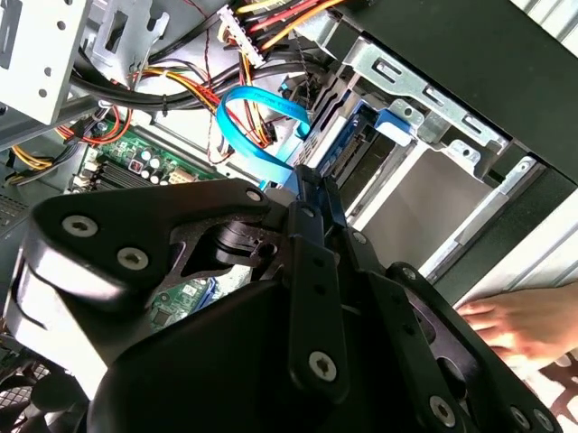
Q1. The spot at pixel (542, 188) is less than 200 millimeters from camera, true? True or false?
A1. true

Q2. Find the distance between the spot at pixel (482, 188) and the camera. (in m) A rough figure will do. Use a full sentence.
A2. The spot at pixel (482, 188) is at a depth of 0.18 meters.

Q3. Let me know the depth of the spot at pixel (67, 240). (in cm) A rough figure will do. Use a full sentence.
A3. The z-distance from the camera to the spot at pixel (67, 240) is 7 centimeters.

